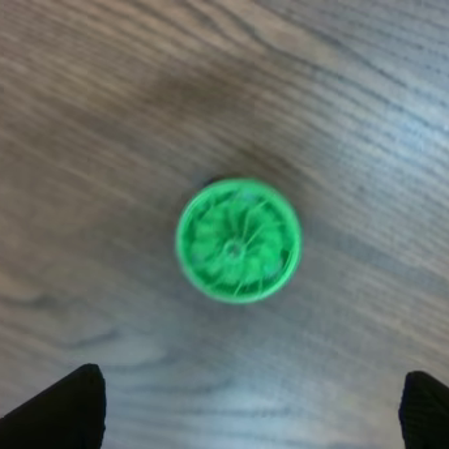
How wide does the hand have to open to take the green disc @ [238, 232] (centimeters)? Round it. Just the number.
5

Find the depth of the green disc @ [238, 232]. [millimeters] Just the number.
169

